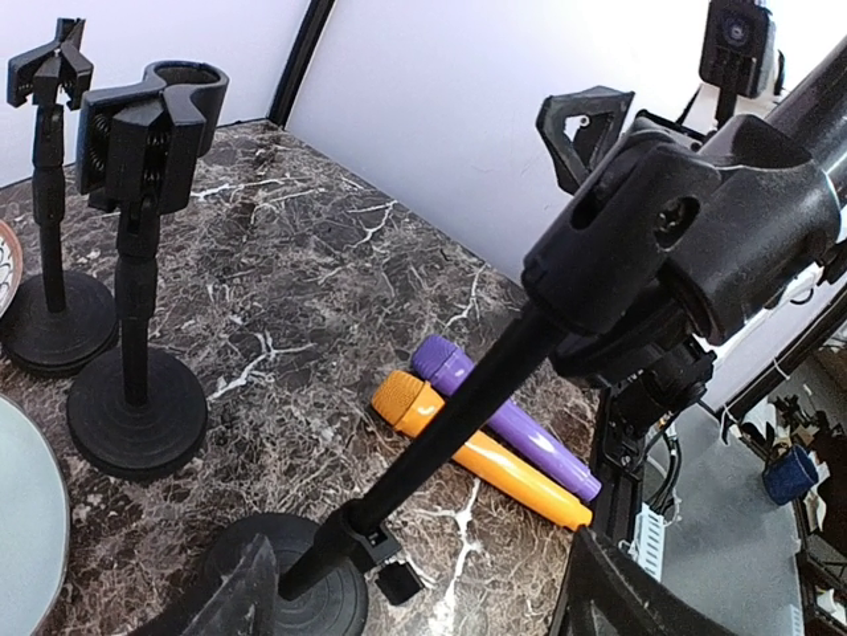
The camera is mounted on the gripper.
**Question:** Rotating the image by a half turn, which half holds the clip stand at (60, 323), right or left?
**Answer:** right

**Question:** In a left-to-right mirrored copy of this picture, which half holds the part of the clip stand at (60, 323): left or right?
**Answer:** right

